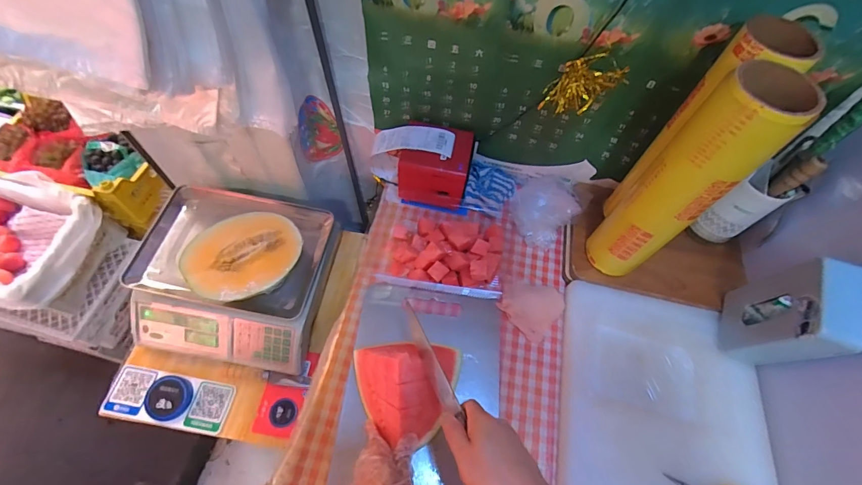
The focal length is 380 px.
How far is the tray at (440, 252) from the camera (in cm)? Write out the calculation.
Endpoints: (387, 248), (501, 264)
Real size ≈ 20.9 cm
Size in pixels = √((501 − 387)² + (264 − 248)²) = 115 px
Depth = focal length × real size / size in pixels = 380 × 20.9 / 115 = 69.1 cm
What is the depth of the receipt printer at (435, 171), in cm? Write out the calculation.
Endpoints: (447, 128), (447, 208)
Real size ≈ 15.4 cm
Size in pixels = 208 − 128 = 80 px
Depth = focal length × real size / size in pixels = 380 × 15.4 / 80 = 73.2 cm
